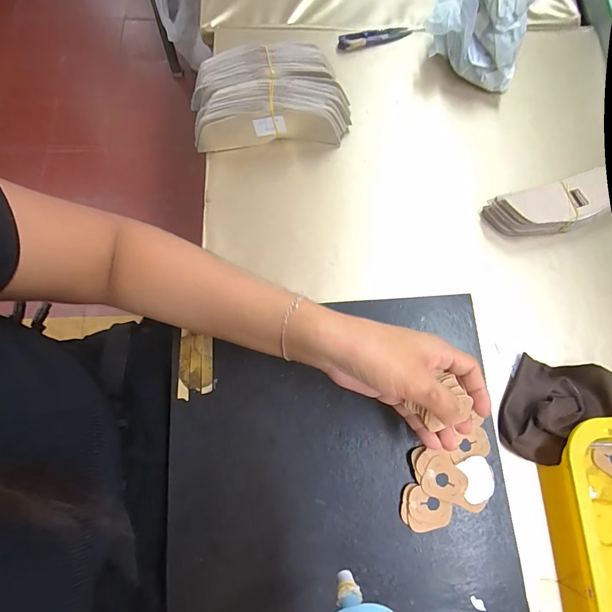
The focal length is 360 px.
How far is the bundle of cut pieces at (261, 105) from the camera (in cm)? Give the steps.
Edge pixels: (190, 104), (346, 95)
Actual span ≈ 18.6 cm
Apparent span = √((346 - 190)² + (104 - 95)²) = 156 px
Distance = focal length · actual span / apparent span = 360 · 18.6 / 156 = 42.9 cm
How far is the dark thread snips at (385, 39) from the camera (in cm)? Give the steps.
Edge pixels: (336, 45), (424, 27)
Actual span ≈ 12.0 cm
Apparent span = √((424 - 336)² + (45 - 27)²) = 90 px
Distance = focal length · actual span / apparent span = 360 · 12.0 / 90 = 48.0 cm
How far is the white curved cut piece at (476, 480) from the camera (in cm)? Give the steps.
Edge pixels: (472, 456), (483, 503)
Actual span ≈ 4.4 cm
Apparent span = √((483 - 472)² + (503 - 456)²) = 48 px
Distance = focal length · actual span / apparent span = 360 · 4.4 / 48 = 33.0 cm
